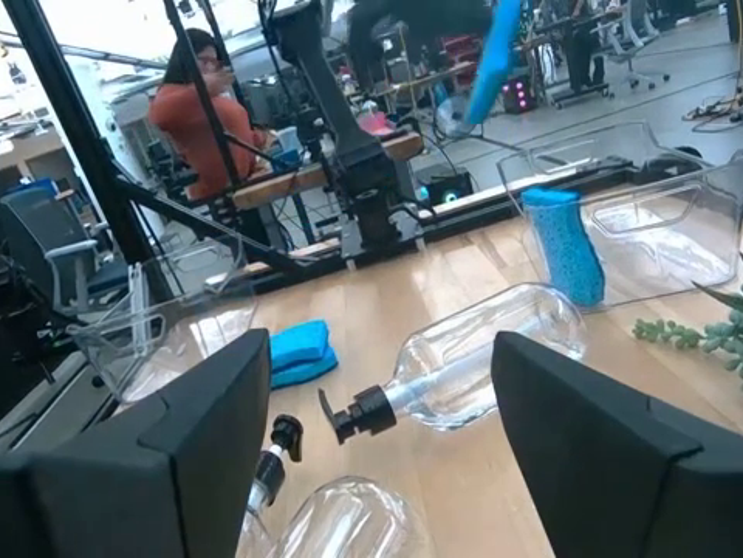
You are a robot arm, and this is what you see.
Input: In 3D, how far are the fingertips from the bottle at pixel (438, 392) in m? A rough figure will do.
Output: 0.26 m from the fingertips.
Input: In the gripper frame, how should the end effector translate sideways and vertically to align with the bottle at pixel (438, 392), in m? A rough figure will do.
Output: It's 0.06 m right and 0.14 m down.
